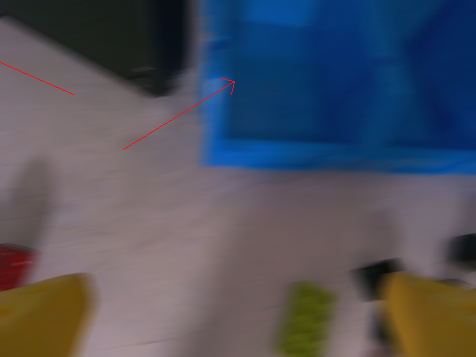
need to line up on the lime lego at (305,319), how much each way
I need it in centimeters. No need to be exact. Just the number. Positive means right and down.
6, 15
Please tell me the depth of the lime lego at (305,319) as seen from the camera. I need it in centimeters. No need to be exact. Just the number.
25
